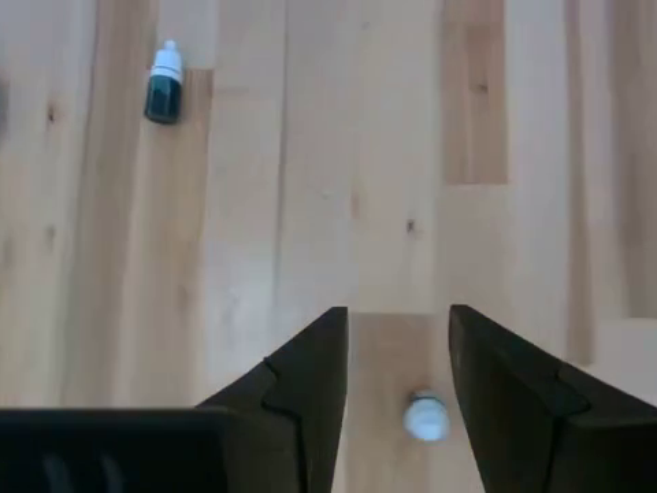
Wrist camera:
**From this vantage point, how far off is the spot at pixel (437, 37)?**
About 26.2 centimeters from the camera.

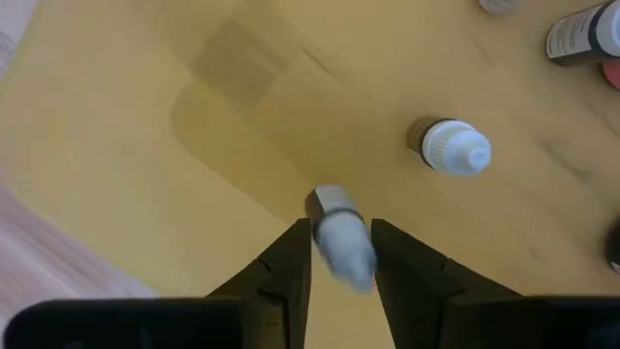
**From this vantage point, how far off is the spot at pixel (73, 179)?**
About 14.9 centimeters from the camera.

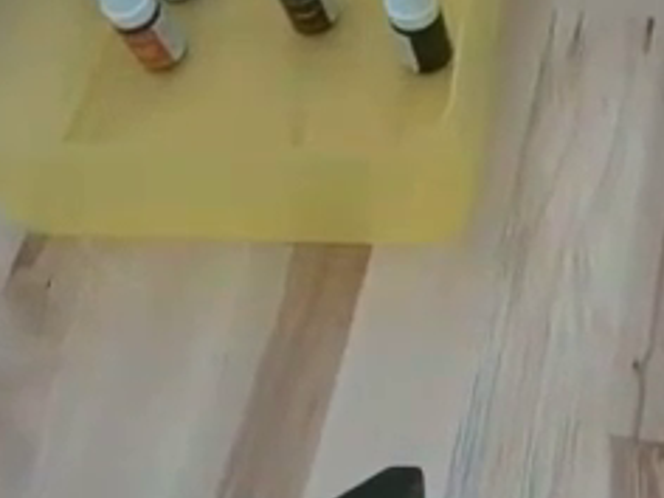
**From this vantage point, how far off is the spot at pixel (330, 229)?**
About 31.6 centimeters from the camera.

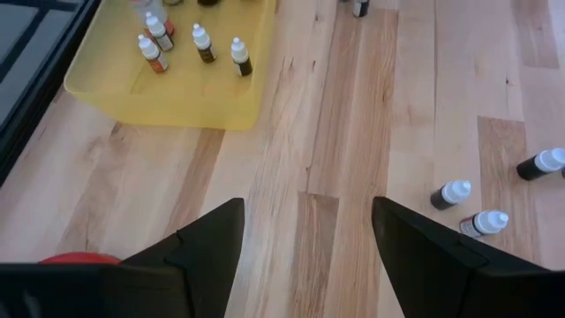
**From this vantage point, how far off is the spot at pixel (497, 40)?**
About 33.5 centimeters from the camera.

